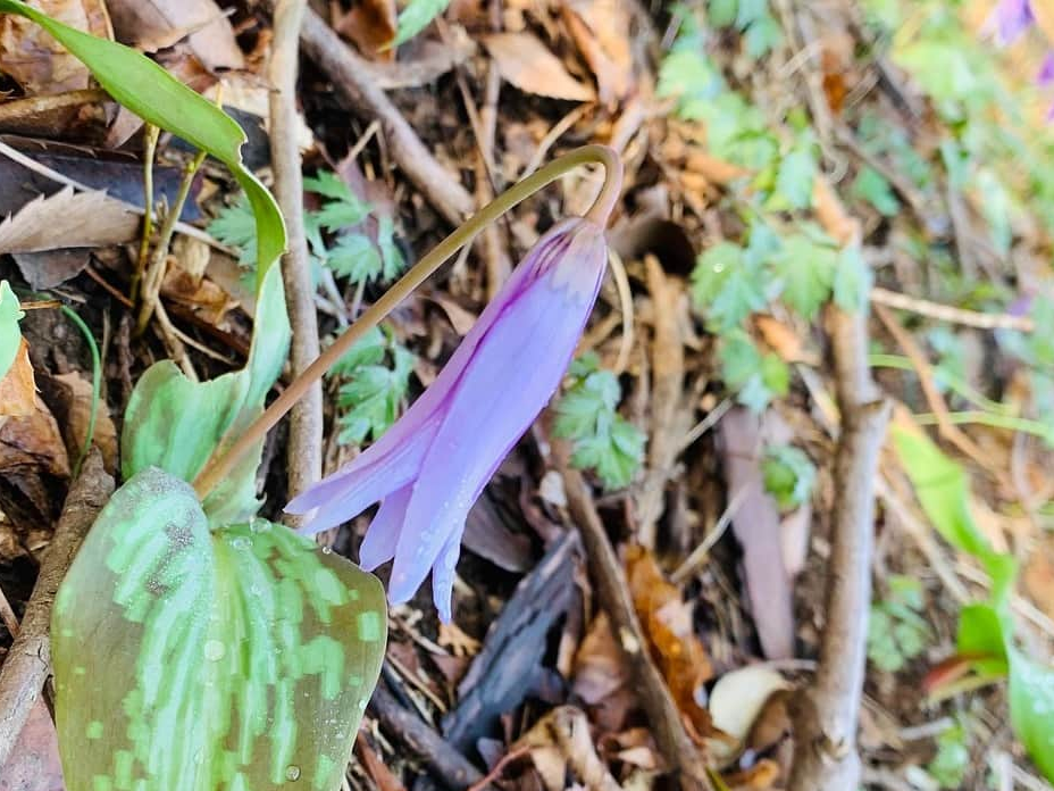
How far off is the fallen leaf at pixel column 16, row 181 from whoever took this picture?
19.2 cm
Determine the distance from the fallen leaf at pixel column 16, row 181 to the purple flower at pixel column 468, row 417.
7.7 cm
